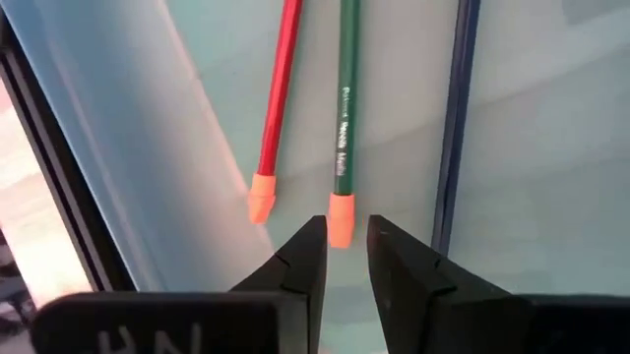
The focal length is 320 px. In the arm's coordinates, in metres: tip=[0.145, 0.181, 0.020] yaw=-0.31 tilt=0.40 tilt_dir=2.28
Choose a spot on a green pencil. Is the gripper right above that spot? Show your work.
Green pencil: pixel (342, 197)
Going straight down, the gripper lands at: (365, 214)
Offset right in the image: about -0.009 m
Offset up in the image: about 0.008 m
Image right, in the arm's axes = (cos(yaw), sin(yaw)) = (cos(-0.31), sin(-0.31)) = (0.952, -0.305)
Image up, in the arm's axes = (-sin(yaw), cos(yaw)) = (0.305, 0.952)
Move = offset right * image right + offset up * image up = -0.009 * (0.952, -0.305) + 0.008 * (0.305, 0.952) = (-0.006, 0.010) m
Goal = tip + move = (0.145, 0.181) + (-0.006, 0.010) = (0.139, 0.191) m
Length of the move = sqrt((-0.006)^2 + 0.010^2) = 0.012 m
Lined up (within 0.02 m)? 0.012 < 0.02, so yes
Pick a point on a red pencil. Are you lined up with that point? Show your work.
Red pencil: pixel (261, 200)
Going straight down, the gripper lands at: (365, 214)
Offset right in the image: about -0.047 m
Offset up in the image: about 0.005 m
Image right, in the arm's axes = (cos(yaw), sin(yaw)) = (cos(-0.31), sin(-0.31)) = (0.952, -0.305)
Image up, in the arm's axes = (-sin(yaw), cos(yaw)) = (0.305, 0.952)
Move = offset right * image right + offset up * image up = -0.047 * (0.952, -0.305) + 0.005 * (0.305, 0.952) = (-0.043, 0.019) m
Goal = tip + move = (0.145, 0.181) + (-0.043, 0.019) = (0.102, 0.200) m
Length of the move = sqrt((-0.043)^2 + 0.019^2) = 0.047 m
Lined up (within 0.02 m)? 0.047 >= 0.02, so no
